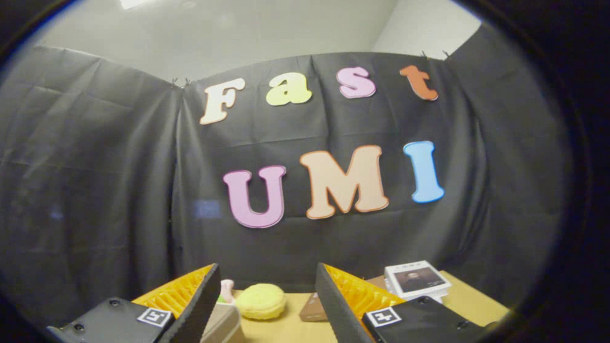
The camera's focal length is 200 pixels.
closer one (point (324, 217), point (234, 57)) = point (324, 217)
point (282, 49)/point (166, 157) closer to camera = point (166, 157)
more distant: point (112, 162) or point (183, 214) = point (183, 214)
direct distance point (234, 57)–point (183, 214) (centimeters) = 125.4
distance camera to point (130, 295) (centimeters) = 46.9
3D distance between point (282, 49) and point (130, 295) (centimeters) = 192.4
